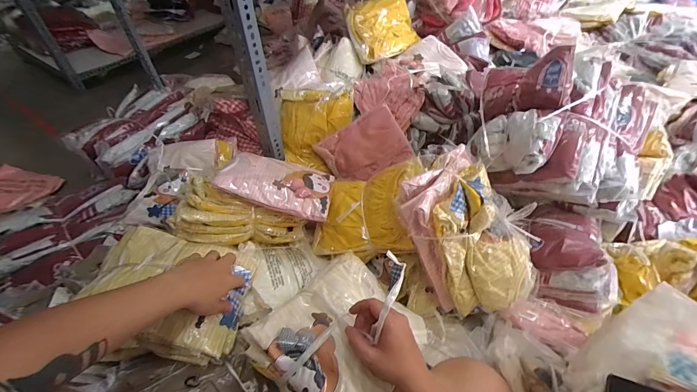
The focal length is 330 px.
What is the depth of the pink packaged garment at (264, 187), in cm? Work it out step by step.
Edges: (214, 175), (328, 209)
True span: about 28.3 cm
Span in pixels = sqrt((328 - 214)^2 + (209 - 175)^2) = 119 px
Distance from the camera = focal length * true span / span in pixels = 330 * 28.3 / 119 = 78.5 cm
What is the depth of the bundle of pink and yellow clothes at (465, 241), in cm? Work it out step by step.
Edges: (434, 161), (510, 305)
True span: about 32.9 cm
Span in pixels = sqrt((510 - 434)^2 + (305 - 161)^2) = 163 px
Distance from the camera = focal length * true span / span in pixels = 330 * 32.9 / 163 = 66.6 cm
